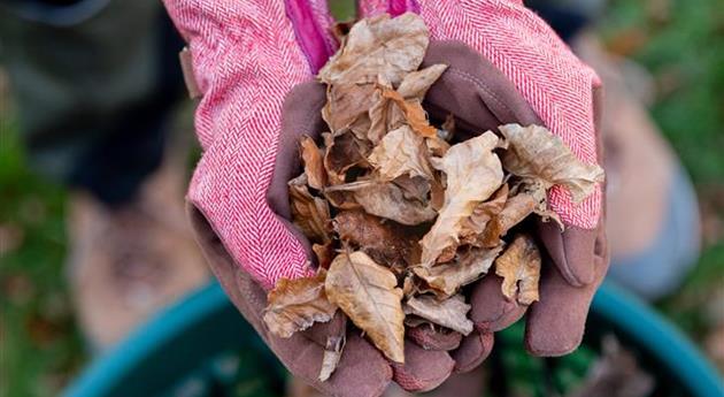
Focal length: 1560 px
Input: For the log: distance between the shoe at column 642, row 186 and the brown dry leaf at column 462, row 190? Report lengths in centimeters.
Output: ~54.5 cm
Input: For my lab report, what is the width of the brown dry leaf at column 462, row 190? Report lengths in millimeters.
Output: ~29 mm
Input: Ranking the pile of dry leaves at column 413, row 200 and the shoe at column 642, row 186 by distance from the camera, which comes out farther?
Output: the shoe
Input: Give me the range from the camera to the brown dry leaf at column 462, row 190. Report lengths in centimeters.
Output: ~72.0 cm
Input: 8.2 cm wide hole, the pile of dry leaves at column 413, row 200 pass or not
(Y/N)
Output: N
